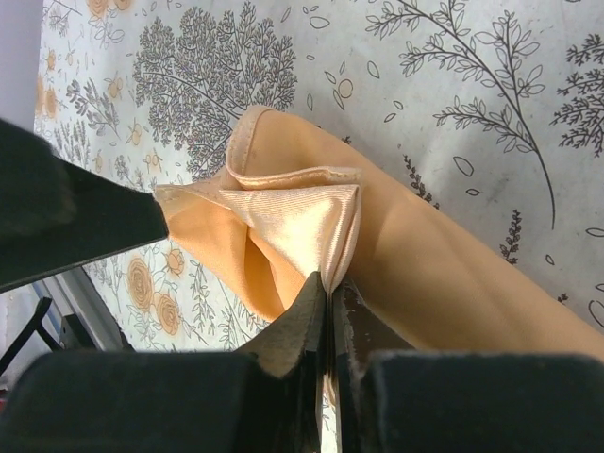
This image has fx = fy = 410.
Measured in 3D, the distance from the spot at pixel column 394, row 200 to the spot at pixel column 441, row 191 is 2 centimetres.
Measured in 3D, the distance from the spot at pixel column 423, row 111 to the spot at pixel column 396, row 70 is 2 centimetres.
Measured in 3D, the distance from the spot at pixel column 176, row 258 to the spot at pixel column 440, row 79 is 19 centimetres.
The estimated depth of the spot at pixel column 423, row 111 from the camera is 14 centimetres.
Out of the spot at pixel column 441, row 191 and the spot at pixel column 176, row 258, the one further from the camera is the spot at pixel column 176, row 258.
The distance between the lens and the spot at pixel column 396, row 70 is 15 centimetres.
